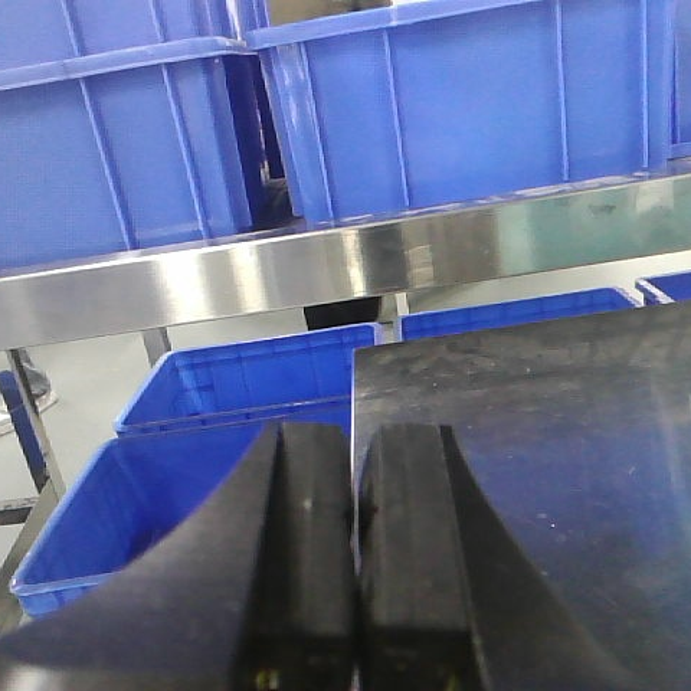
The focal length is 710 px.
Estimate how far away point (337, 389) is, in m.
1.396
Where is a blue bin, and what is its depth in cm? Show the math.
Position in the image: (439, 101)
Edge pixels: (277, 128), (672, 64)
Size in the image = sqrt((672 - 277)**2 + (128 - 64)**2) = 400 px
Physical size ~ 32.2 cm
Distance = focal length * physical size / size in the image = 710 * 32.2 / 400 = 57.2 cm
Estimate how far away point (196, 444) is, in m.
1.073
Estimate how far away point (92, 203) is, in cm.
60.5
